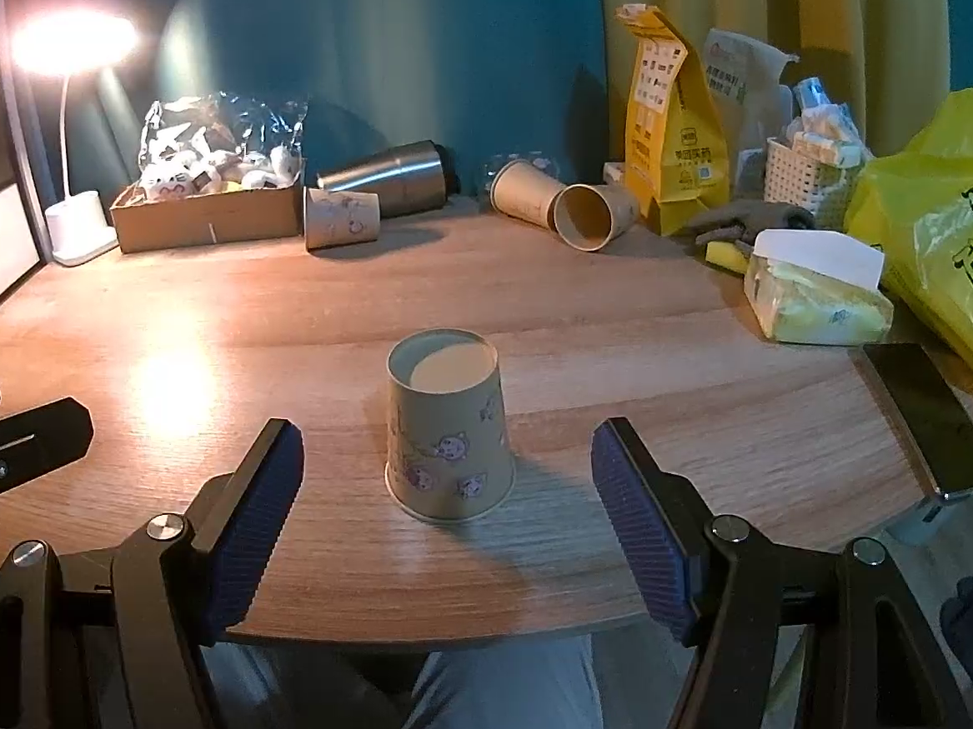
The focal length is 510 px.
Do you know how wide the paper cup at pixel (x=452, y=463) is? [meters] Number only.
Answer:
0.057
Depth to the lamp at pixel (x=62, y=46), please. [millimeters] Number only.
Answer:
483
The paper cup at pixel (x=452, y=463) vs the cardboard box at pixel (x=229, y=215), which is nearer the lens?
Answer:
paper cup
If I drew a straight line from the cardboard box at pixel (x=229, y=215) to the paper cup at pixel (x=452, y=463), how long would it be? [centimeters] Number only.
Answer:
48.0
